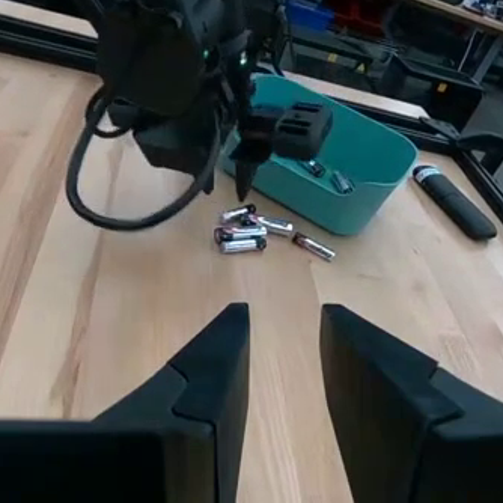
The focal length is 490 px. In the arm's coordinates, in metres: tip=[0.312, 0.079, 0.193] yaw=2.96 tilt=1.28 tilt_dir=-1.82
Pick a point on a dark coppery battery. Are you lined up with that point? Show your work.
Dark coppery battery: pixel (303, 240)
Going straight down, the gripper lands: below the picture
Gap right in the picture ≈ 0.094 m
Gap up in the picture ≈ 0.297 m
Picture right, in the arm's axes = (cos(yaw), sin(yaw)) = (cos(2.96), sin(2.96)) = (-0.984, 0.181)
Picture up, in the arm's axes = (-sin(yaw), cos(yaw)) = (-0.181, -0.984)
Move = gap right * picture right + gap up * picture up = 0.094 * (-0.984, 0.181) + 0.297 * (-0.181, -0.984) = (-0.146, -0.275) m
New position = tip + move = (0.312, 0.079) + (-0.146, -0.275) = (0.166, -0.196) m
Length of the move = sqrt((-0.146)^2 + (-0.275)^2) = 0.311 m
Lined up (within 0.02 m)? 0.311 >= 0.02, so no
